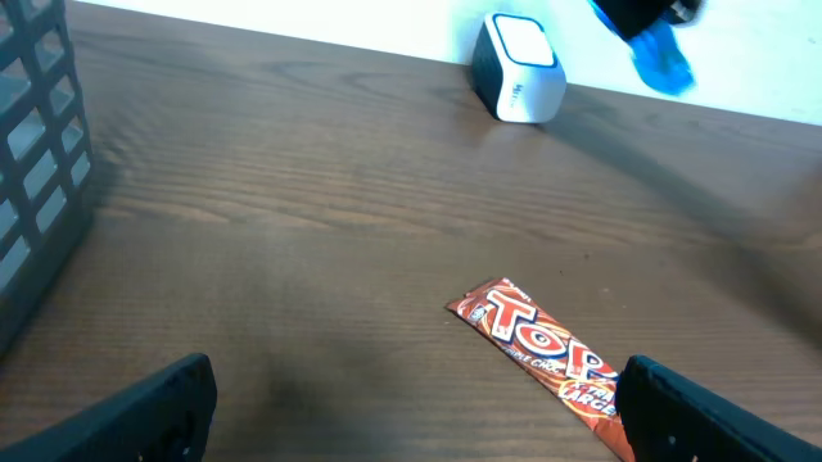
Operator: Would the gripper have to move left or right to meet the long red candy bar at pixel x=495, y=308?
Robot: right
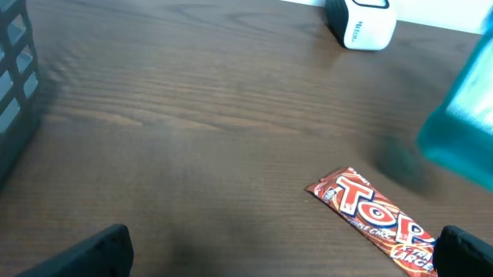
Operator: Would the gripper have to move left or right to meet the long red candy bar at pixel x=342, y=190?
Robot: right
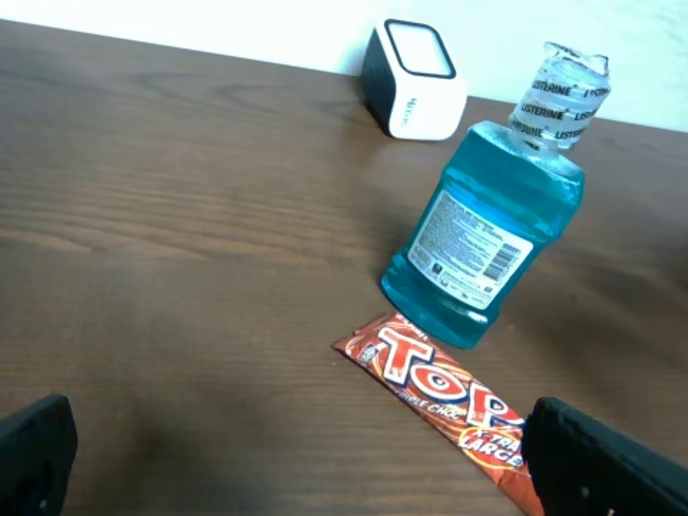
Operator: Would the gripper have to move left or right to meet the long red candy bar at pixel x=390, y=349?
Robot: right
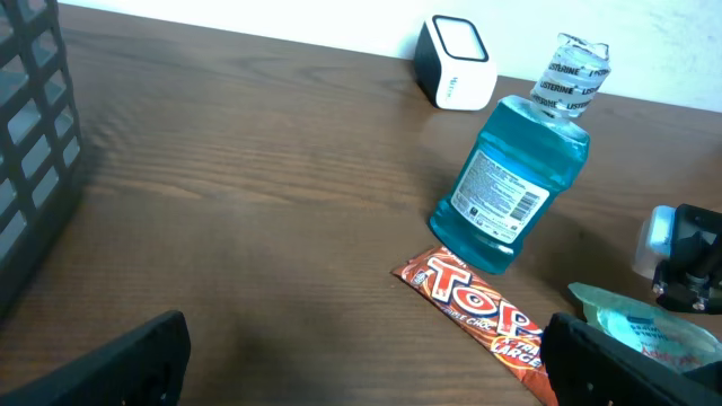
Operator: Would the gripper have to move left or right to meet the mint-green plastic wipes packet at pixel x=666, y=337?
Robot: right
